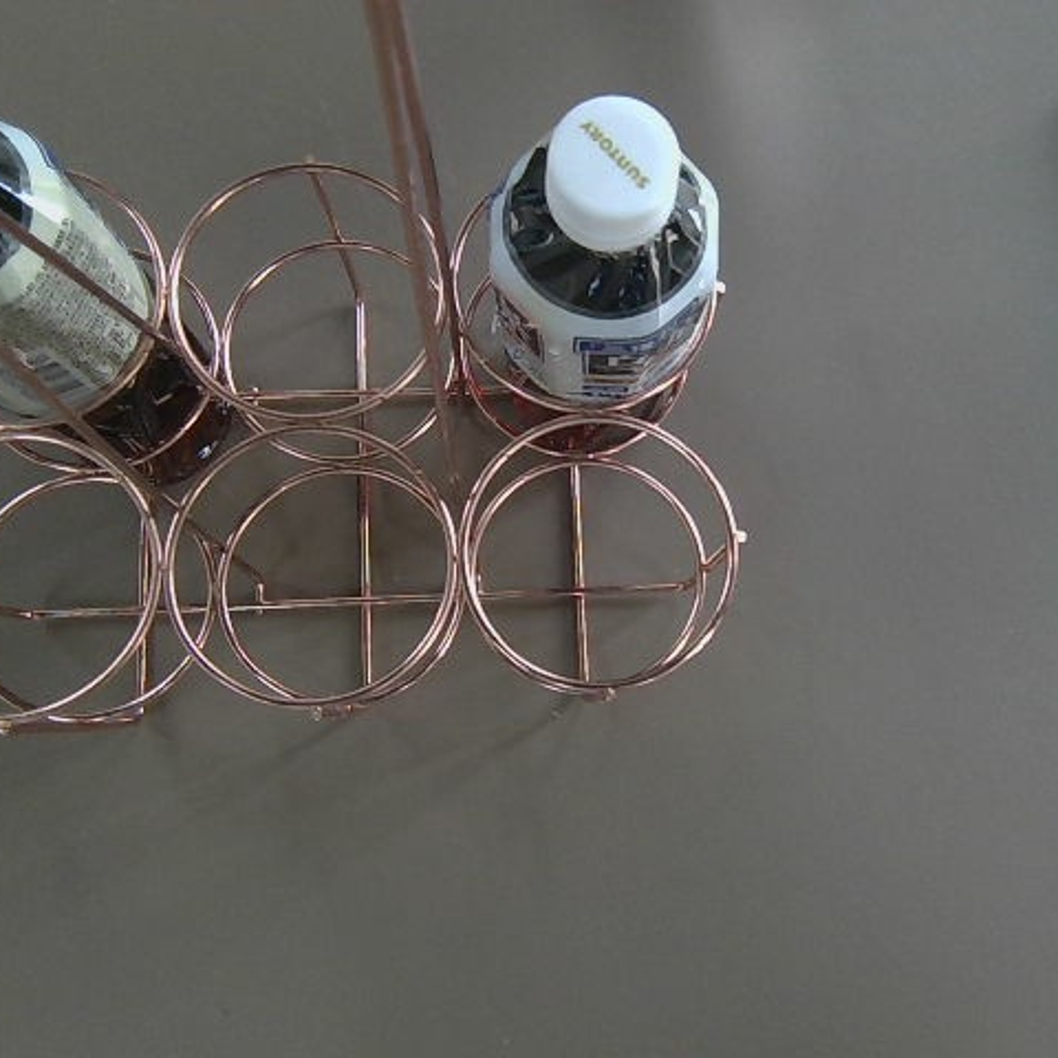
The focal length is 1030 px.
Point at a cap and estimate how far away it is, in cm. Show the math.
Pixel: (613, 148)
Endpoints: (603, 249), (621, 98)
Size in the image = √((621 - 603)² + (249 - 98)²) = 152 px
Actual size ≈ 3.3 cm
Distance from the camera = focal length × actual size / size in the image = 1030 × 3.3 / 152 = 22.4 cm
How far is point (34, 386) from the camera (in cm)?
27.5
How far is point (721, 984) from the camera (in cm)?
40.4
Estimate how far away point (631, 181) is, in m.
0.23
